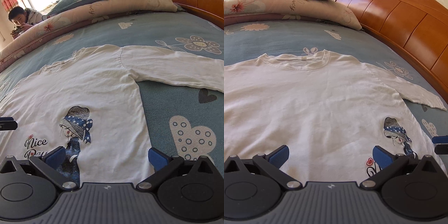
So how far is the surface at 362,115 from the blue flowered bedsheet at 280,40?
~0.372 meters
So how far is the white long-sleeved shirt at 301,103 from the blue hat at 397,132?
~0.200 meters
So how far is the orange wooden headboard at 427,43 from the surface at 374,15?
~0.529 meters
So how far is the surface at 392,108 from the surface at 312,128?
~0.213 meters
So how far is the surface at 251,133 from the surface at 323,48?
~0.361 meters
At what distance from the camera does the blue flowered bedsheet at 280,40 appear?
~0.366 meters
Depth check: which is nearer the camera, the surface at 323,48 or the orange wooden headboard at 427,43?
the surface at 323,48
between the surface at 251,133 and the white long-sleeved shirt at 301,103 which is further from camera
the white long-sleeved shirt at 301,103
